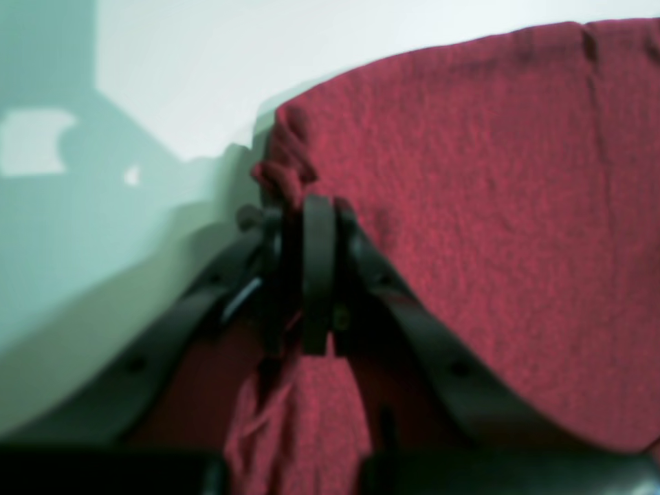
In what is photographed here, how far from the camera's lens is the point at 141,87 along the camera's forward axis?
0.12m

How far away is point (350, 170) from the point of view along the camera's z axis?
0.14 meters

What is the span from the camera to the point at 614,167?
0.632 ft

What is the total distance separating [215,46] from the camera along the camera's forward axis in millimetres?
122

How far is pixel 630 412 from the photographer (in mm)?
215

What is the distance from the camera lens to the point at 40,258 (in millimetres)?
112

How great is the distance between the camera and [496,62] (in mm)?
162

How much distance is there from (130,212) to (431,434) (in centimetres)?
10.9

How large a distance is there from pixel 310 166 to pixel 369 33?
5.7cm

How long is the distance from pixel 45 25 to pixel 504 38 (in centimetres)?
17.0

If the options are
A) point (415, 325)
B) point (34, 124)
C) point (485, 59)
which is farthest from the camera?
point (485, 59)

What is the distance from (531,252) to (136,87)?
17.2 centimetres

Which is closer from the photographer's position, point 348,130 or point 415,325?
point 415,325

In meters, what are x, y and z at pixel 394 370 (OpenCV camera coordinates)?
(0.013, 0.025, 0.076)

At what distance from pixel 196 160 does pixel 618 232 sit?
207 millimetres

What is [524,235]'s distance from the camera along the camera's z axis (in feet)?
0.57

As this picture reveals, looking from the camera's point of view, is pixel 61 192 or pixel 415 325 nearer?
pixel 415 325

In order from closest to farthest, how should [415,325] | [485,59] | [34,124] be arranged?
[415,325] → [34,124] → [485,59]

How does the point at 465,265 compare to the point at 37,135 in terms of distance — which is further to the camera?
the point at 465,265

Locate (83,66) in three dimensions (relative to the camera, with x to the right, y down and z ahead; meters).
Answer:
(-0.075, -0.055, 0.109)

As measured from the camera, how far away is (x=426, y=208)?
0.15m

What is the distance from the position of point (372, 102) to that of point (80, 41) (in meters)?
0.10

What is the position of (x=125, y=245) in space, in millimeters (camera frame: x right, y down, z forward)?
(-68, -1, 120)
